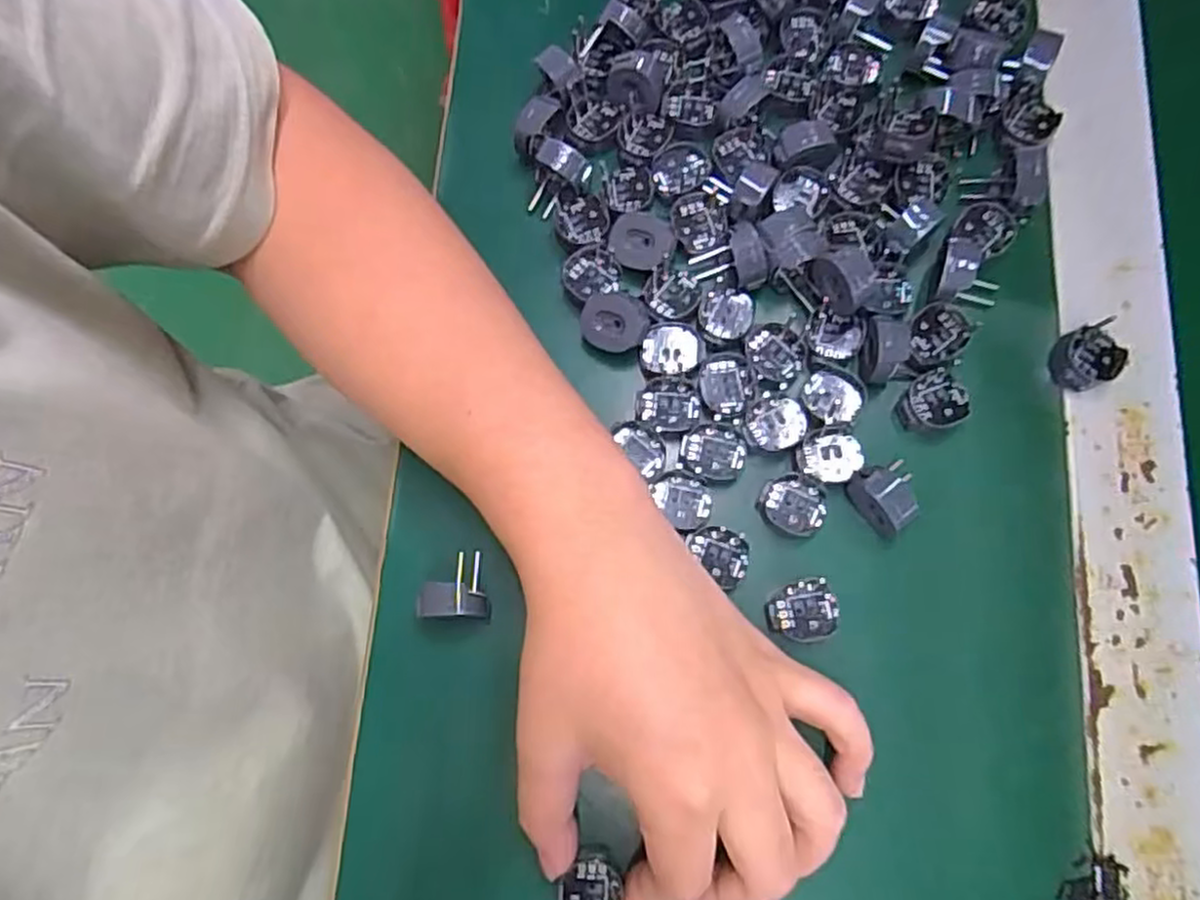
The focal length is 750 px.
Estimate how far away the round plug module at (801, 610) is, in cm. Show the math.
Endpoints: (764, 610), (839, 610)
Actual span ≈ 3.2 cm
Apparent span = 839 - 764 = 75 px
Depth = focal length * actual span / apparent span = 750 * 3.2 / 75 = 32.0 cm
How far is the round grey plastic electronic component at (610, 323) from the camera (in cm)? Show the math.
Endpoints: (579, 322), (650, 322)
Actual span ≈ 3.2 cm
Apparent span = 650 - 579 = 71 px
Depth = focal length * actual span / apparent span = 750 * 3.2 / 71 = 33.8 cm
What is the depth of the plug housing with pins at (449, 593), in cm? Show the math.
Endpoints: (417, 602), (490, 602)
Actual span ≈ 3.1 cm
Apparent span = 490 - 417 = 73 px
Depth = focal length * actual span / apparent span = 750 * 3.1 / 73 = 31.8 cm
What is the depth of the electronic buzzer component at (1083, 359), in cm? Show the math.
Endpoints: (1049, 378), (1127, 348)
Actual span ≈ 3.6 cm
Apparent span = sqrt((1127 - 1049)^2 + (378 - 348)^2) = 84 px
Depth = focal length * actual span / apparent span = 750 * 3.6 / 84 = 32.1 cm
